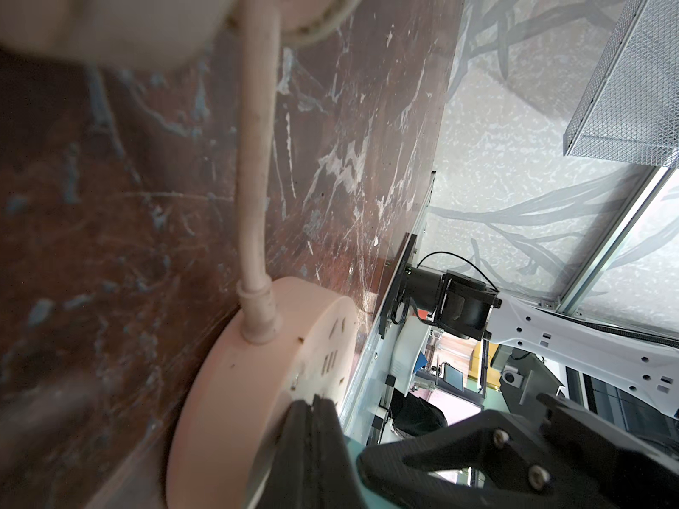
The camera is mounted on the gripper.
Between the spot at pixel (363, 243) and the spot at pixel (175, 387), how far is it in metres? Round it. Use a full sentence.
The segment joining the spot at pixel (175, 387) and the spot at pixel (363, 243) has a length of 0.19 m.
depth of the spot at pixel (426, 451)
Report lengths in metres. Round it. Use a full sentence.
Along the camera's viewing axis, the spot at pixel (426, 451) is 0.13 m out.
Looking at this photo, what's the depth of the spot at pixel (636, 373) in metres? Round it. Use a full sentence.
The spot at pixel (636, 373) has a depth from the camera of 0.36 m.
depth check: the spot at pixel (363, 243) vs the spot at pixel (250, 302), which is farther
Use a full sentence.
Comparing the spot at pixel (250, 302) and the spot at pixel (363, 243), the more distant object is the spot at pixel (363, 243).
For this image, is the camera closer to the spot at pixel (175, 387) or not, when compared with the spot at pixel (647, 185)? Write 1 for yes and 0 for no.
1
